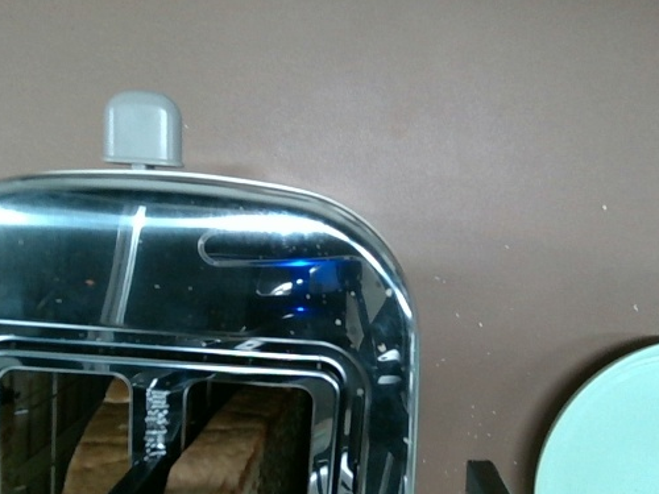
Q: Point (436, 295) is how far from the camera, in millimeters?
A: Approx. 328 millimeters
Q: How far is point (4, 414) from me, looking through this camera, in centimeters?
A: Approx. 14.3 centimeters
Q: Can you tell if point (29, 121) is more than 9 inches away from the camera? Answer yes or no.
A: Yes
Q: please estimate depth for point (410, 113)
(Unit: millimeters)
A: Approx. 321 millimeters
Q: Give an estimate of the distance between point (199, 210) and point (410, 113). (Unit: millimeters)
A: Approx. 214 millimeters
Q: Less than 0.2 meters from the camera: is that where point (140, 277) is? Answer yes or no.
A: Yes
